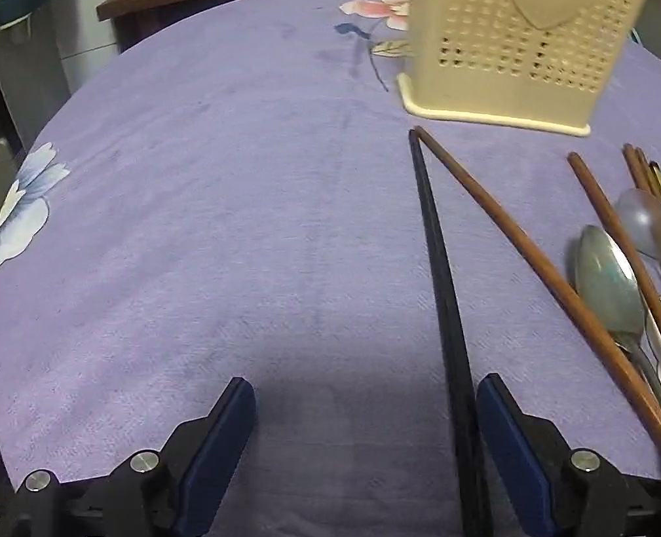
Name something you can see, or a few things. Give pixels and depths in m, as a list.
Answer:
- metal spoon (608, 283): 0.134 m
- pale grey spoon (637, 224): 0.158 m
- black chopstick (451, 323): 0.139 m

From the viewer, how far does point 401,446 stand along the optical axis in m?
0.113

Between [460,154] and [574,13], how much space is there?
0.364ft

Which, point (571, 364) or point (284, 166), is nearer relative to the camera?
point (571, 364)

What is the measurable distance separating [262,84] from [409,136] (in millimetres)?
112

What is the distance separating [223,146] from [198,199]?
0.140 feet

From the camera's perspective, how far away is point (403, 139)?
0.688 feet

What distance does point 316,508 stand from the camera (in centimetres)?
10.2

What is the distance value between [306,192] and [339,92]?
10.0 cm

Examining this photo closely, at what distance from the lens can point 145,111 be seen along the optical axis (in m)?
0.238

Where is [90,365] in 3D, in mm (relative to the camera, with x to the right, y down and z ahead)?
(-91, 36, 129)

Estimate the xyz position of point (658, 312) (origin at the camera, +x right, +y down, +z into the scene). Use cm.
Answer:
(13.8, 1.8, 12.8)

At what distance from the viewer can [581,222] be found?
0.173 metres

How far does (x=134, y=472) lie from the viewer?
6.7cm

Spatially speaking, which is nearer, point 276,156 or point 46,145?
point 276,156

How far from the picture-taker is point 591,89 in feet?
0.650

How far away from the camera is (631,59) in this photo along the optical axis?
1.146ft

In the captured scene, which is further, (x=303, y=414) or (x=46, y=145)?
(x=46, y=145)
